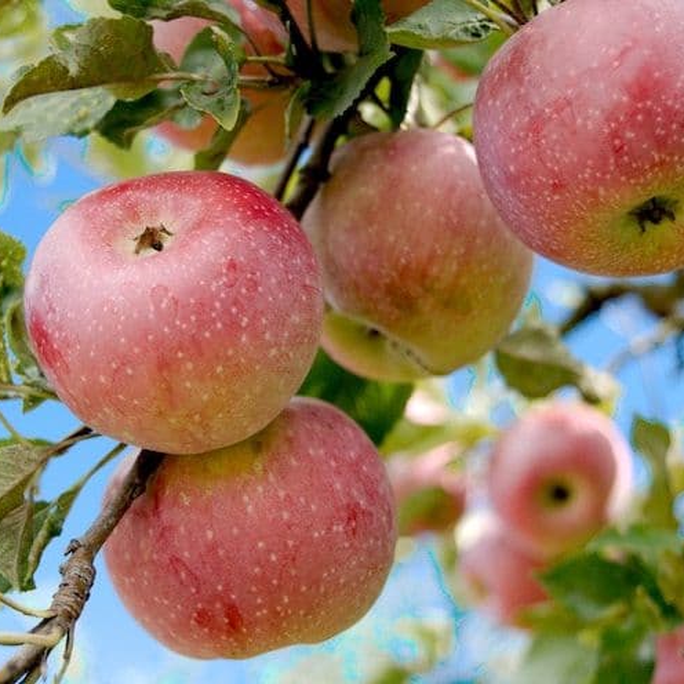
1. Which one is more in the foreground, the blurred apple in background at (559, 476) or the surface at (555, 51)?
surface at (555, 51)
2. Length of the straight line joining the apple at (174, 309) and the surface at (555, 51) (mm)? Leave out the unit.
114
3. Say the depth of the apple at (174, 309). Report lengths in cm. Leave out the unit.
44.0
